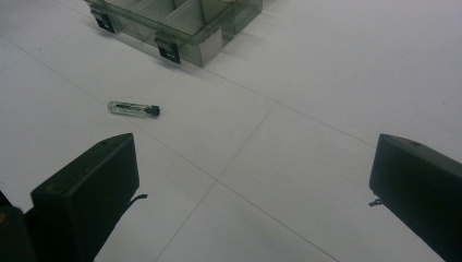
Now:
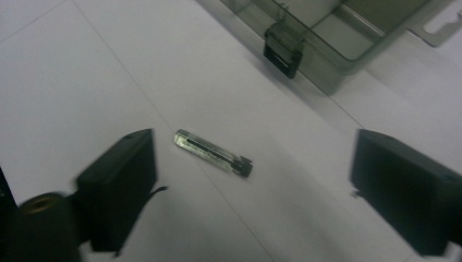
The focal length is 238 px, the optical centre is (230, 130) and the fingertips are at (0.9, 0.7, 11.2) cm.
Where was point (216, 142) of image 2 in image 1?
[135, 103]
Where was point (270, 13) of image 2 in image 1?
[154, 28]
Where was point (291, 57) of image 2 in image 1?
[170, 47]
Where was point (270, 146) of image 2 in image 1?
[170, 98]
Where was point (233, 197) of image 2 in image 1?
[149, 129]
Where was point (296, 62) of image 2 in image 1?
[176, 51]
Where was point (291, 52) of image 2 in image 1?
[169, 44]
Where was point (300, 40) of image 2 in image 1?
[171, 36]
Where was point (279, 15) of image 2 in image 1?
[159, 28]
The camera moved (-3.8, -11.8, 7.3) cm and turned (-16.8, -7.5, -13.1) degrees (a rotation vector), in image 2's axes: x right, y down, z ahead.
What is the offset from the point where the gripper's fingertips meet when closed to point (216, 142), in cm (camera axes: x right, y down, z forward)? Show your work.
In image 1: (135, 103)
Lens distortion: small
Corrected for the turn = (135, 103) rotated by (16.8, 7.5, 13.1) degrees = (180, 12)
Parallax in y = 12 − 142 = -130 px
Pixels from centre = 12 − 130 = -118 px
Depth = (focal length × move down − pixels from centre × move ahead) ÷ parallax = (238 × (-11.8) − (-118) × 7.3) ÷ (-130) = (-2808.4 − (-861.4)) ÷ (-130) = -1947 ÷ (-130) = 15.0 cm
Right of the camera = (x − centre x) × depth ÷ focal length = (216 − 230) × 15.0 ÷ 238 = -0.9 cm
Down from the camera = (y − centre y) × depth ÷ focal length = (142 − 130) × 15.0 ÷ 238 = 0.8 cm
Offset = (right, down, depth) − fingertips = (-0.9, 0.8, 15.0) − (0.9, 0.7, 11.2) = (-1.8, 0.1, 3.8) cm
Between the fingers? no
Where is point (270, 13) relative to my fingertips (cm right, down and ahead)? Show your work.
In image 1: (154, 28)
Lens distortion: small
Corrected for the turn = (154, 28) rotated by (16.8, 7.5, 13.1) degrees = (213, -79)
Parallax in y = -79 − 13 = -92 px
Pixels from centre = -79 − 130 = -209 px
Depth = (focal length × move down − pixels from centre × move ahead) ÷ parallax = (238 × (-11.8) − (-209) × 7.3) ÷ (-92) = (-2808.4 − (-1525.7)) ÷ (-92) = -1282.7 ÷ (-92) = 13.9 cm
Right of the camera = (x − centre x) × depth ÷ focal length = (270 − 230) × 13.9 ÷ 238 = 2.3 cm
Down from the camera = (y − centre y) × depth ÷ focal length = (13 − 130) × 13.9 ÷ 238 = -6.8 cm
Offset = (right, down, depth) − fingertips = (2.3, -6.8, 13.9) − (0.9, 0.7, 11.2) = (1.4, -7.5, 2.7) cm
Between the fingers? no
